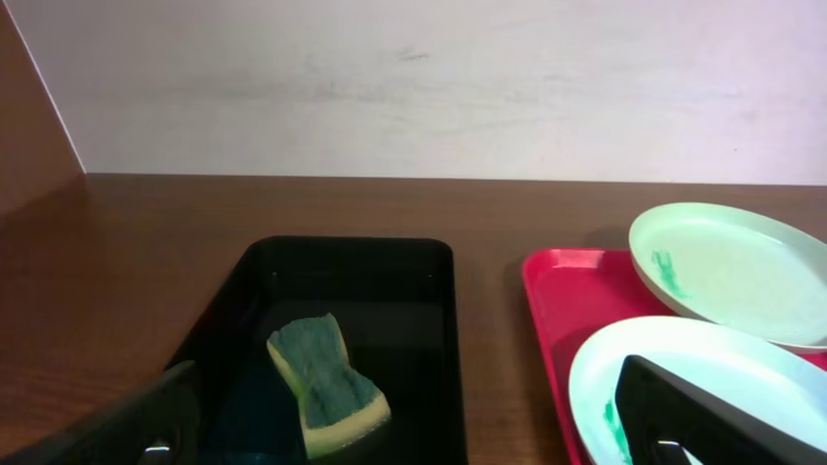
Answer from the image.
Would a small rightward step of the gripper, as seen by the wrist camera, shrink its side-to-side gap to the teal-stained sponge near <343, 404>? no
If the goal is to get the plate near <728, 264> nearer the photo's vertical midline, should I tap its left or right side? right
